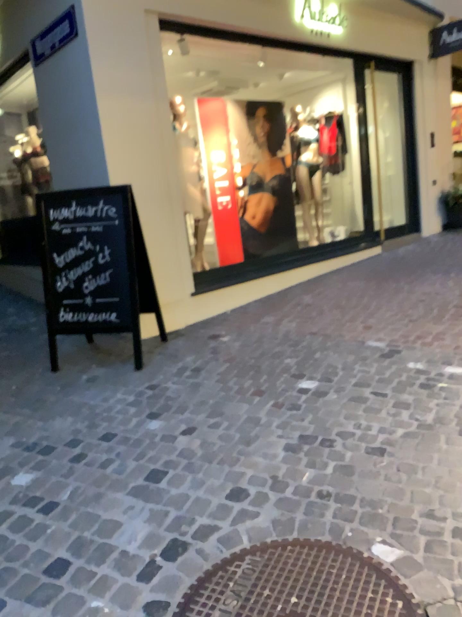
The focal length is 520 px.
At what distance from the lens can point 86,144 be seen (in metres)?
4.04

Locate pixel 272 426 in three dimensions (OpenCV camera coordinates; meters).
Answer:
(0.21, 0.62, 2.55)

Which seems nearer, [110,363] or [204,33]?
[110,363]

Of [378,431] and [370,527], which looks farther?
[378,431]

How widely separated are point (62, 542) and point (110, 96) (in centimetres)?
315

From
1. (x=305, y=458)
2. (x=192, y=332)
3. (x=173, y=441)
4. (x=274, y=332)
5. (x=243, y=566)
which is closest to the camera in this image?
(x=243, y=566)

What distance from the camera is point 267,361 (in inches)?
133

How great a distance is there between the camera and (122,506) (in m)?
2.07

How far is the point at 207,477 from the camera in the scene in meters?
2.19

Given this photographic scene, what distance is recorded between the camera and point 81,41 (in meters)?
3.75

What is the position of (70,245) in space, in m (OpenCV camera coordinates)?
(-1.10, -0.38, 3.56)

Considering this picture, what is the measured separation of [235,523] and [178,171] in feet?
10.4

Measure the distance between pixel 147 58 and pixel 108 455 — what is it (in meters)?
3.07

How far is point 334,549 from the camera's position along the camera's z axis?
1.72m

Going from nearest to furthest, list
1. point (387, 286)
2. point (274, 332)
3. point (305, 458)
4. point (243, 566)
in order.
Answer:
point (243, 566) → point (305, 458) → point (274, 332) → point (387, 286)

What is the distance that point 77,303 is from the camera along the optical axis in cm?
358

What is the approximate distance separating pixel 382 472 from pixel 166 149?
3073mm

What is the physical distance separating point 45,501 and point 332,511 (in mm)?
1170

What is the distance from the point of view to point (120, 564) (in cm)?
177

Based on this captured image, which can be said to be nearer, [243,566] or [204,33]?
[243,566]

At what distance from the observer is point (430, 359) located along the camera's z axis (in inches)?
122

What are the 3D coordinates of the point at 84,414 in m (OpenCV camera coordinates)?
(-0.82, 0.63, 2.88)

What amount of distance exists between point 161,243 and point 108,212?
0.83 meters
